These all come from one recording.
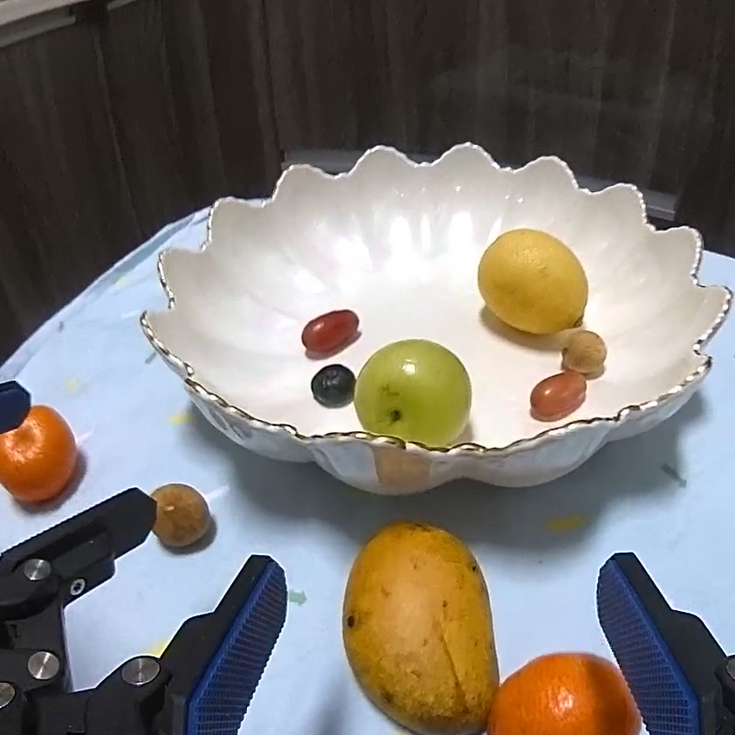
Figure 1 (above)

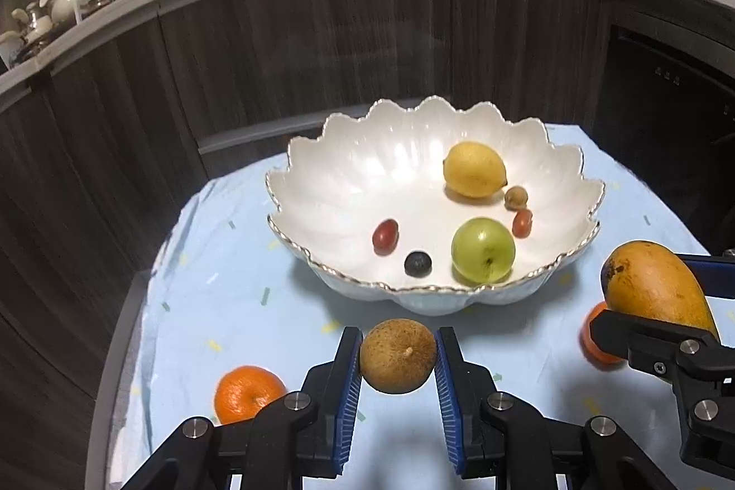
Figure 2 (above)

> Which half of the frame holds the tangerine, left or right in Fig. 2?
left
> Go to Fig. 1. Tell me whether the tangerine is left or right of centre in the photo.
right
